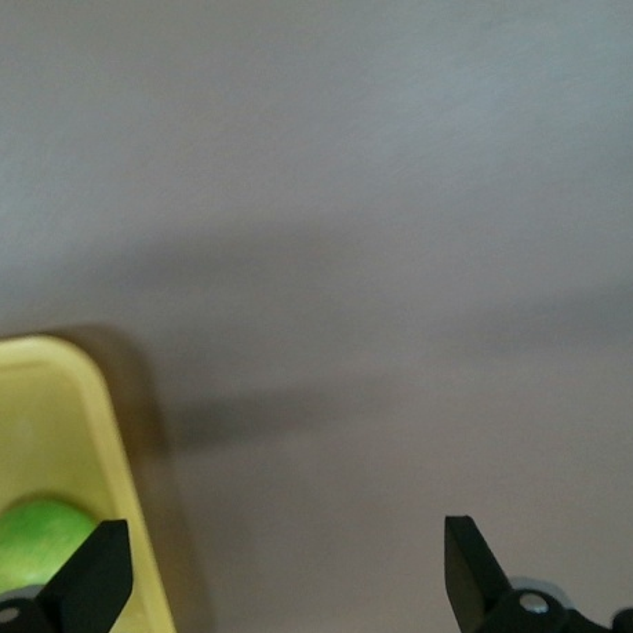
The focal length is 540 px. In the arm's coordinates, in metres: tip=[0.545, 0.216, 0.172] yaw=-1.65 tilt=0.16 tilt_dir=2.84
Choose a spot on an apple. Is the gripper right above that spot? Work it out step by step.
Apple: pixel (21, 553)
Going straight down, the gripper lands at: (312, 355)
Error right in the picture: about -0.168 m
Error up in the picture: about -0.103 m
Picture right, in the arm's axes = (cos(yaw), sin(yaw)) = (cos(-1.65), sin(-1.65)) = (-0.079, -0.997)
Picture up, in the arm's axes = (-sin(yaw), cos(yaw)) = (0.997, -0.079)
Move = error right * picture right + error up * picture up = -0.168 * (-0.079, -0.997) + (-0.103) * (0.997, -0.079) = (-0.089, 0.176) m
Target = tip + move = (0.545, 0.216) + (-0.089, 0.176) = (0.456, 0.392) m
Length of the move = sqrt((-0.089)^2 + 0.176^2) = 0.197 m
Lined up (within 0.02 m)? 0.197 >= 0.02, so no
